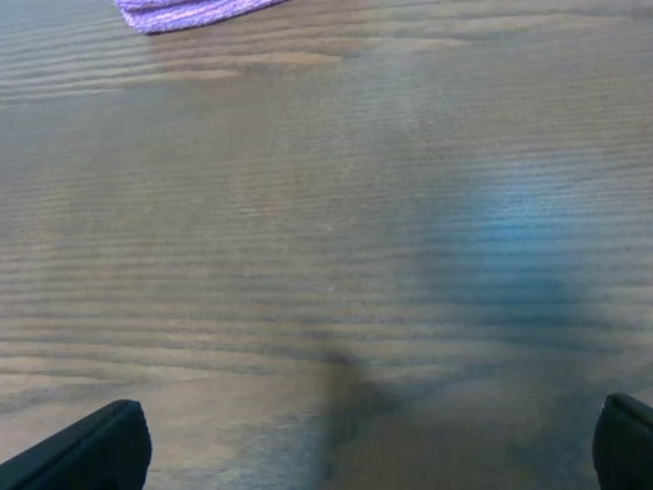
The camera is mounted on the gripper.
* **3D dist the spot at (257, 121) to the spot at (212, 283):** 9.6 centimetres
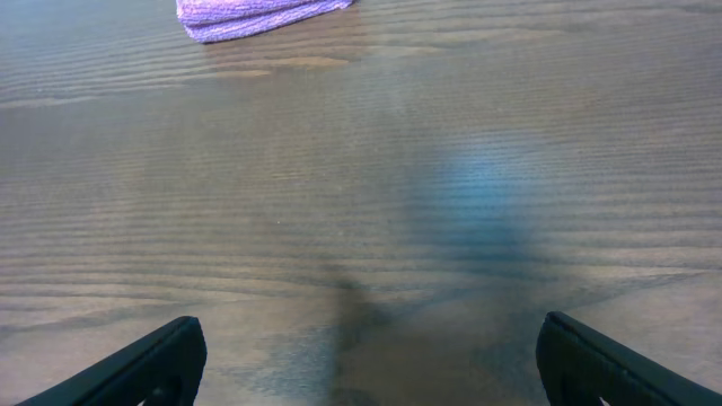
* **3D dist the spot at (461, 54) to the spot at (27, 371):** 32.7 centimetres
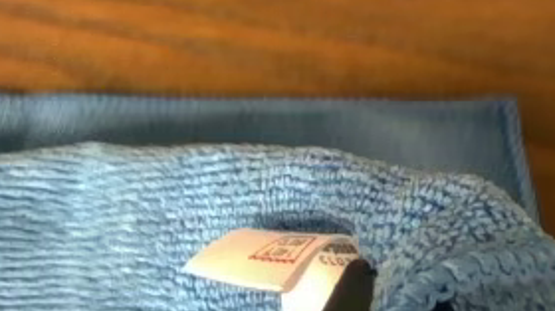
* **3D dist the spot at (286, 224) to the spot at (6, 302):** 7.4 centimetres
